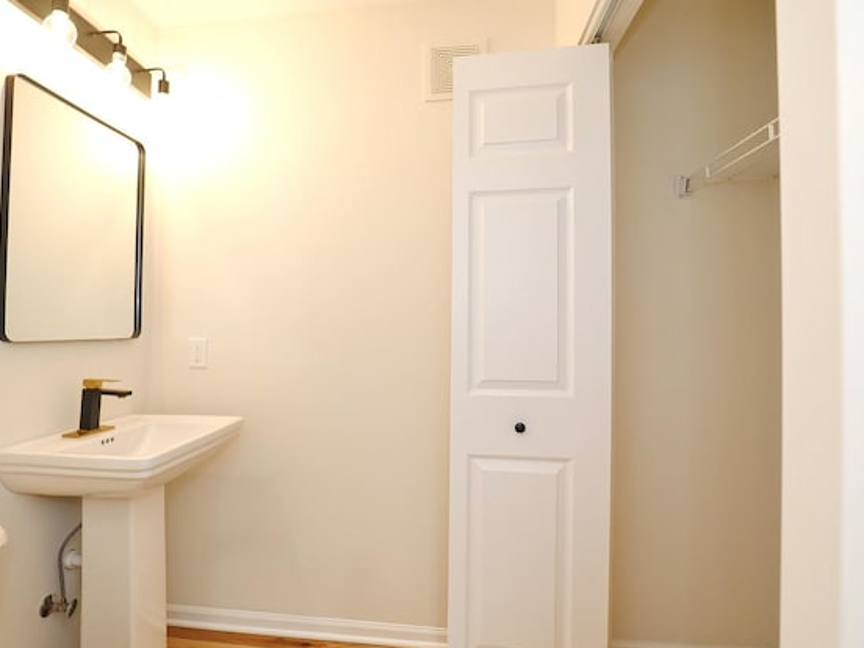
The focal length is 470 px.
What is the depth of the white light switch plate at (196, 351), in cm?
209.6
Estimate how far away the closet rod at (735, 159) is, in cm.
167.3
